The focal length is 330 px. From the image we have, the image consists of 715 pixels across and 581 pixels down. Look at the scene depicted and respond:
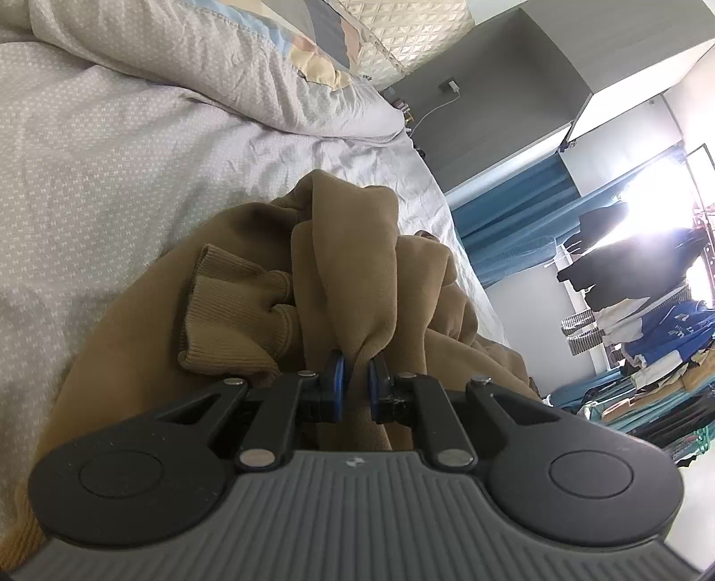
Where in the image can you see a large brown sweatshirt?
(357, 250)

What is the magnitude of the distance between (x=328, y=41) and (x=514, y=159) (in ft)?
3.924

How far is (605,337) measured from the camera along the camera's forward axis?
1496mm

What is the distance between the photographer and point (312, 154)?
0.447m

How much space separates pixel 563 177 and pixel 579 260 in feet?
2.882

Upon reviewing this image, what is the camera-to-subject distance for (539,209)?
1996 mm

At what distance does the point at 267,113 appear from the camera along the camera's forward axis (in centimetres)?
34.3

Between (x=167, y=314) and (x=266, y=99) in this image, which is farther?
(x=266, y=99)

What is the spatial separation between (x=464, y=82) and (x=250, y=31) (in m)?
1.469

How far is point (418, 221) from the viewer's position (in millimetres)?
749

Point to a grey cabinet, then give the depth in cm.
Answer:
(514, 76), 125.7 cm

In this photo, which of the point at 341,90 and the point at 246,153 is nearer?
the point at 246,153

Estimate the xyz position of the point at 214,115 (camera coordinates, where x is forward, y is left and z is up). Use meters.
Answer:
(0.277, 0.141, 0.165)

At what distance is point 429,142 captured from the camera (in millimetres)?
1510

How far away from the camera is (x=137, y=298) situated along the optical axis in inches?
5.58

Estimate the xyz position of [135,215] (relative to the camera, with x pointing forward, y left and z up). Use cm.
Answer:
(17.3, 14.0, 4.2)

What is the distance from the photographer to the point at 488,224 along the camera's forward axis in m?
2.178

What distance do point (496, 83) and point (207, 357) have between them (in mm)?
1703

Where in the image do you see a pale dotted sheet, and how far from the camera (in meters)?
(98,170), 0.154 meters

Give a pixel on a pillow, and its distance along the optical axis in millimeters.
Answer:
(214,58), 233 millimeters

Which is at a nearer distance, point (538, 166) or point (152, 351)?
point (152, 351)
